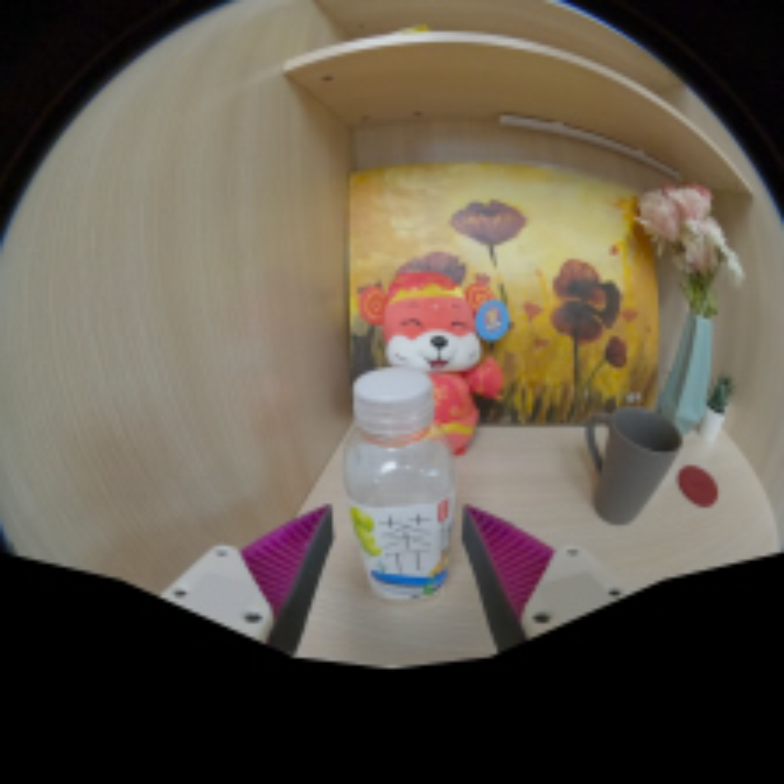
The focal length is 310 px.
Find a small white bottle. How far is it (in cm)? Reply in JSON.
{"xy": [397, 467], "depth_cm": 14.9}
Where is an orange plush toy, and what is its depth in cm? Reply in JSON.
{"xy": [428, 323], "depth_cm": 32.3}
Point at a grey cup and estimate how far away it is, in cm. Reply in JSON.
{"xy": [624, 474], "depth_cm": 20.9}
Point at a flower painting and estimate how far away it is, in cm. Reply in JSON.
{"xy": [568, 264], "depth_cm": 35.6}
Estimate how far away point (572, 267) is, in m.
0.36
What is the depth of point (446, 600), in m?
0.20
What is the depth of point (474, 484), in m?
0.33
